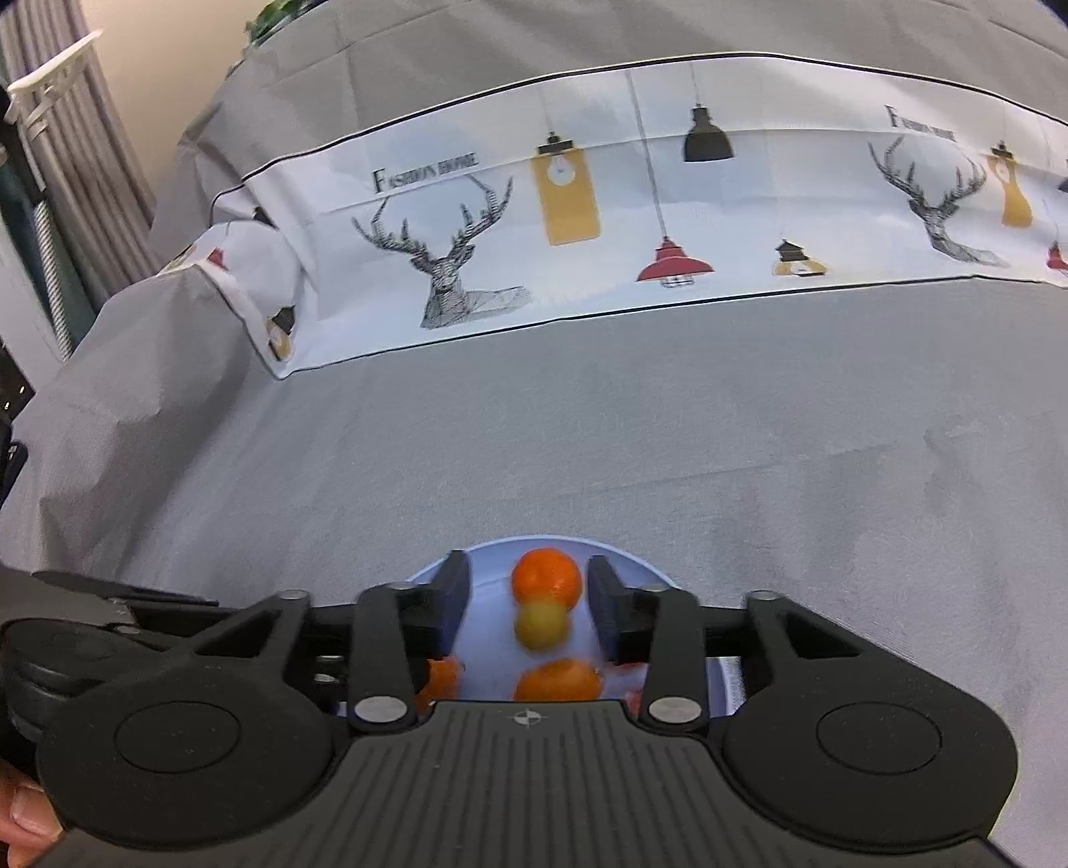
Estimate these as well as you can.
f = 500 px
> Is the small round yellow-green fruit at 543,622 narrow enough to grasp if the fingers open to 60 millimeters?
Yes
> Measured from the camera's view, what's the offset of the orange fruit at 543,573 from the light blue plate at 487,649 in left/right, up/down and forward/back?
Right by 30 millimeters, up by 45 millimeters, back by 4 millimeters
